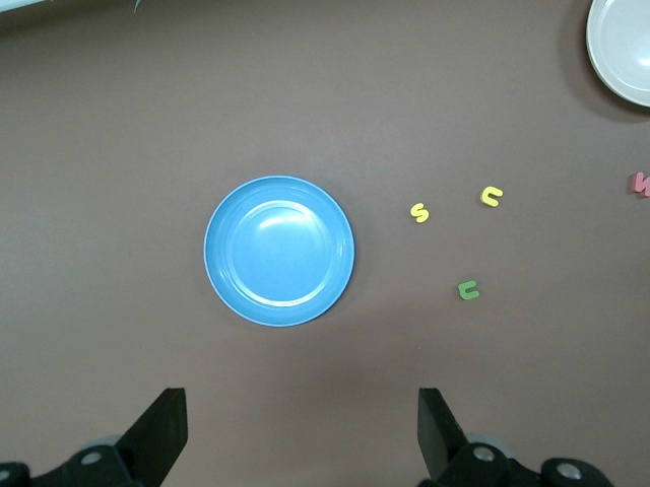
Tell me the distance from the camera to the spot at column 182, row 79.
0.534 m
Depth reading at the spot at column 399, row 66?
0.519 m
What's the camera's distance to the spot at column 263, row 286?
0.535 m
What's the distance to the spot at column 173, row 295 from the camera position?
0.548 m
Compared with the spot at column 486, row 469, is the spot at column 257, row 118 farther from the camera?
yes
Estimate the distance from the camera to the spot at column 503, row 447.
0.534 m
